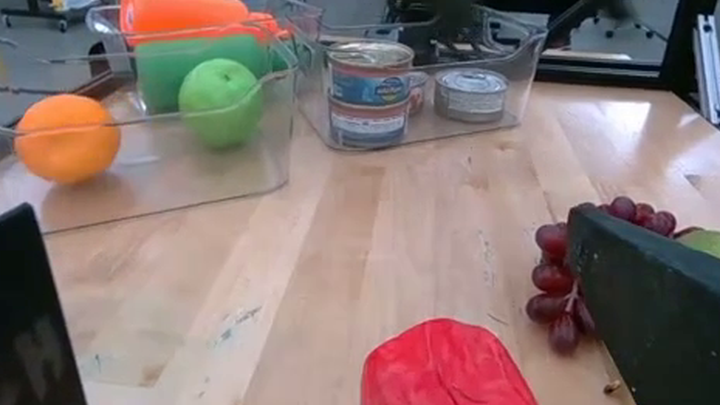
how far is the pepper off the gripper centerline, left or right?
right: 1.9 cm
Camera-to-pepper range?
about 19.6 cm
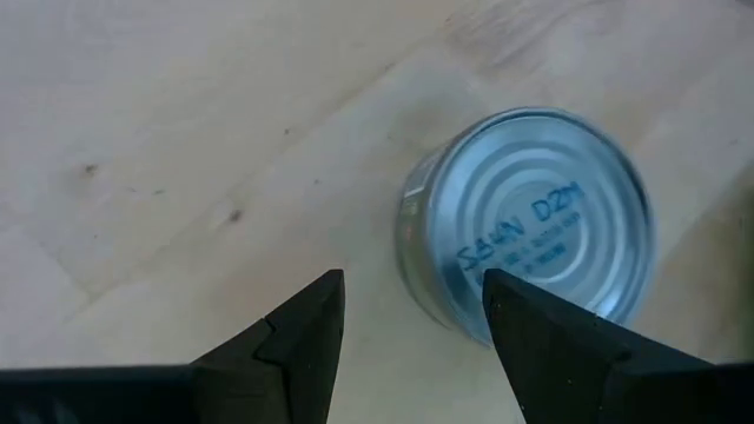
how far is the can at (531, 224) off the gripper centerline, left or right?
right: 3.8 cm
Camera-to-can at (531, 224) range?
about 12.1 cm
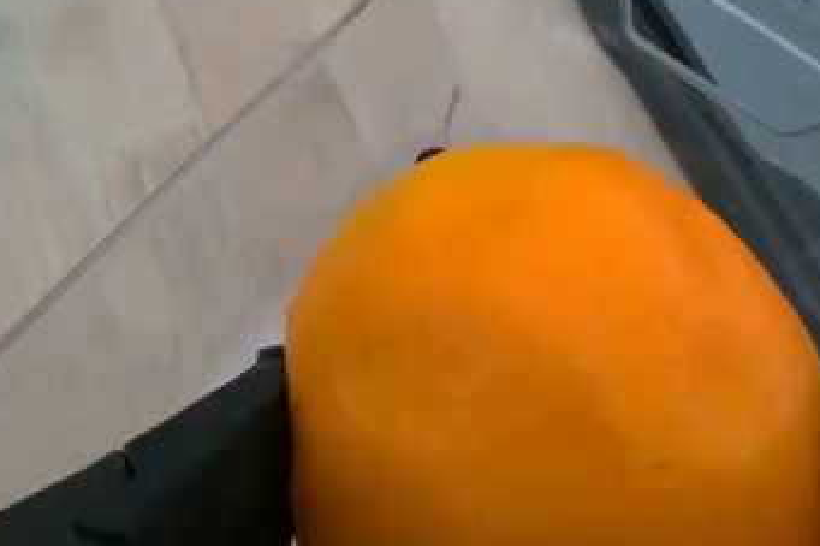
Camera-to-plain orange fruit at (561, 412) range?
about 7.7 cm
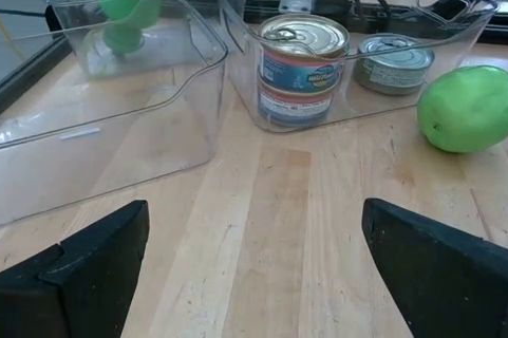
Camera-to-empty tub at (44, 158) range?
about 24.3 cm
